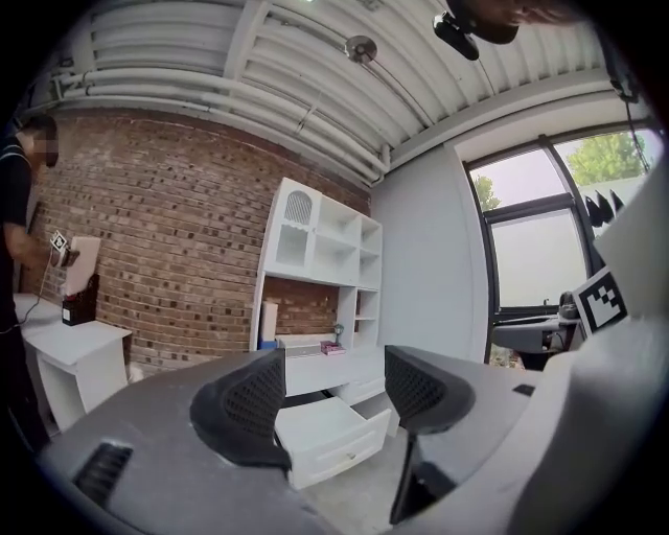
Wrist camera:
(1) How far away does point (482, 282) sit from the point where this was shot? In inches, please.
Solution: 33.9 inches
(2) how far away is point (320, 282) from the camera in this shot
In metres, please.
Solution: 1.182 metres
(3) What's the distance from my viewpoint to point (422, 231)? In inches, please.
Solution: 52.1 inches
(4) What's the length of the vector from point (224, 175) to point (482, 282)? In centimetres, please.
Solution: 210.1 centimetres
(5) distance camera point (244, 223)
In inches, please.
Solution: 42.7 inches
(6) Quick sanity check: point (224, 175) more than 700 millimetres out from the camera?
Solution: Yes
